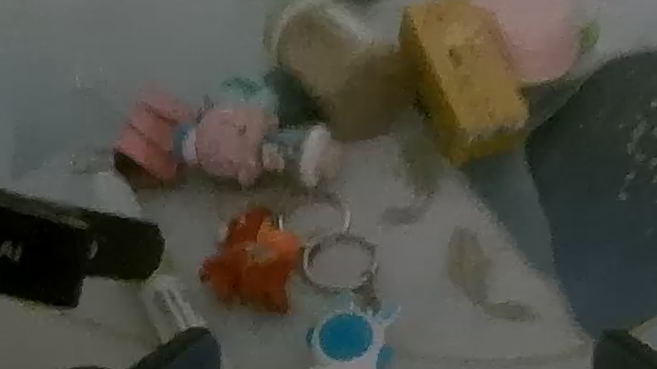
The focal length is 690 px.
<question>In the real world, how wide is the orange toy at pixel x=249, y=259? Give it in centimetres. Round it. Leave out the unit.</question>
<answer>3</answer>
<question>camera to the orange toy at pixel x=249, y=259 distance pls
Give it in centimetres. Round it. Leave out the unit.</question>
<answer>24</answer>
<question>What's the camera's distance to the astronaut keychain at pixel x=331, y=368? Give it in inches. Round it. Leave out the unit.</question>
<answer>8</answer>
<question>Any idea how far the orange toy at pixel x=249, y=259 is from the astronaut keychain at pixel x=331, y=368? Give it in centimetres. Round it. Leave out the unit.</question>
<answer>6</answer>
